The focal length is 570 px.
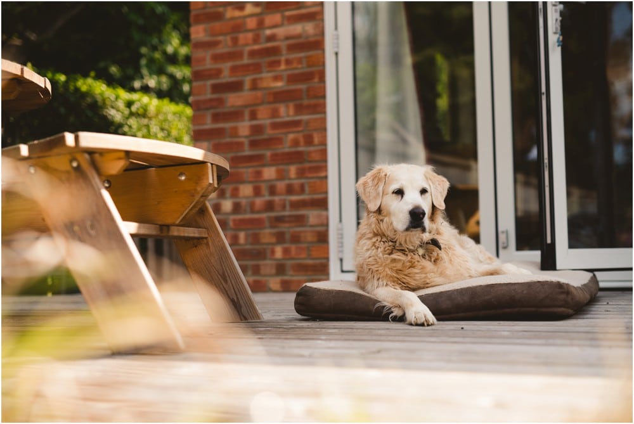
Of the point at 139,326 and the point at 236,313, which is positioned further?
the point at 236,313

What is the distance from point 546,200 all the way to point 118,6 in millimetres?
7528

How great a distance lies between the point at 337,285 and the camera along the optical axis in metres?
2.56

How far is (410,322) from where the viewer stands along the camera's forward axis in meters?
2.09

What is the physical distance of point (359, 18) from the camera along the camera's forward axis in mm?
4258

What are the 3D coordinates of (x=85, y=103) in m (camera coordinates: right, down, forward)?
(-2.77, -1.30, 6.88)

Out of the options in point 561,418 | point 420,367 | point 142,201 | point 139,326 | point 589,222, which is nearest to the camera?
point 561,418

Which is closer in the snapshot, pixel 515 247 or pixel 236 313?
pixel 236 313

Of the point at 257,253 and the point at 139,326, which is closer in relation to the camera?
the point at 139,326

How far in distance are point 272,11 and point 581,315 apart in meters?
3.15

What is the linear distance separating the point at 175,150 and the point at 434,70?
3220 millimetres

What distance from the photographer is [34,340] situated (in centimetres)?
203

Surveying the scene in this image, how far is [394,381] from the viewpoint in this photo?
1.20 meters

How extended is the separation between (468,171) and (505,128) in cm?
55

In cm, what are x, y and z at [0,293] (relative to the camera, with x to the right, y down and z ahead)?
(-91, 23, 165)

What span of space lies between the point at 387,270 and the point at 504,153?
1.75 metres

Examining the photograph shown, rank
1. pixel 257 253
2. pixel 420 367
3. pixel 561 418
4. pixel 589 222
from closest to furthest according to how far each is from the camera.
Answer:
1. pixel 561 418
2. pixel 420 367
3. pixel 589 222
4. pixel 257 253

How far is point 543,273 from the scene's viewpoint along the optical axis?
3.01 meters

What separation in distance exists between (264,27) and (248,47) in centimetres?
19

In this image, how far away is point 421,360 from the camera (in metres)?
1.38

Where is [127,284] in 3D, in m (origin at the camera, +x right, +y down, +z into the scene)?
(-0.54, 0.21, 1.65)

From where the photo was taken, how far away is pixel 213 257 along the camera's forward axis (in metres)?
2.27

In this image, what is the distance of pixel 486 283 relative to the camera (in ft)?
7.35
